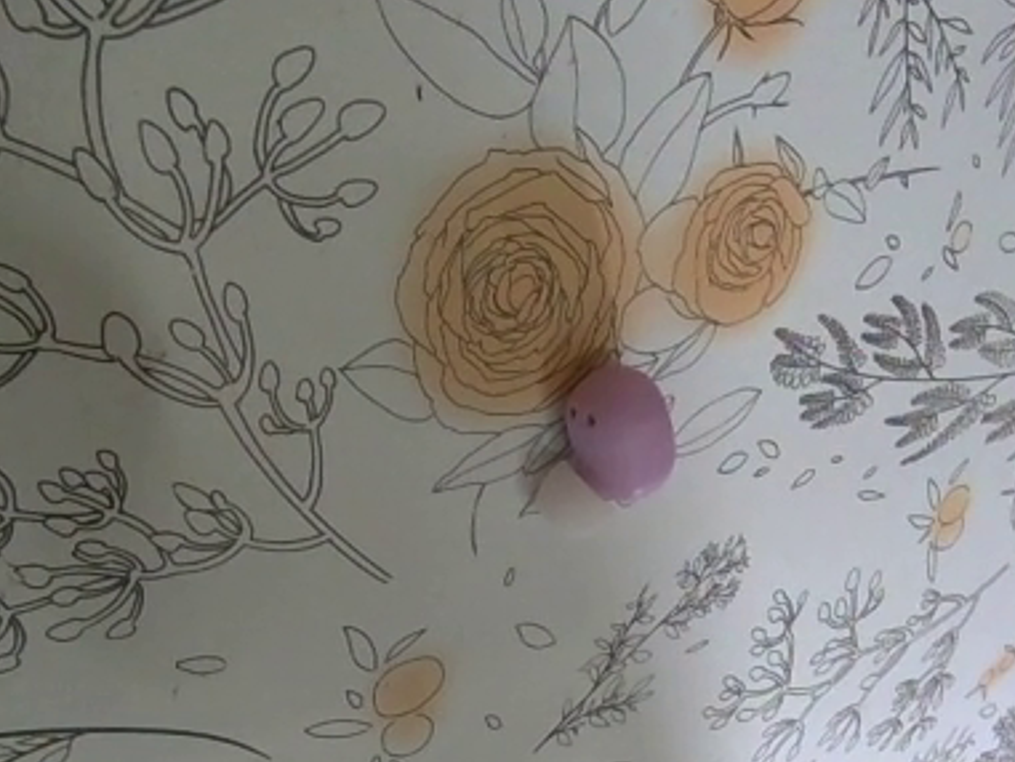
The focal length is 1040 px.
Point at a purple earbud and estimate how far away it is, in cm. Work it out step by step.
Pixel: (616, 408)
Edges: (607, 366), (633, 499)
Apparent size = sqrt((633 - 607)**2 + (499 - 366)**2) = 136 px
True size ~ 2.0 cm
Depth = focal length * true size / apparent size = 1040 * 2.0 / 136 = 15.3 cm
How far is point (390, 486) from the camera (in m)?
0.148
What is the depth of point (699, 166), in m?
0.153
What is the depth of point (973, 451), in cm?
23.4
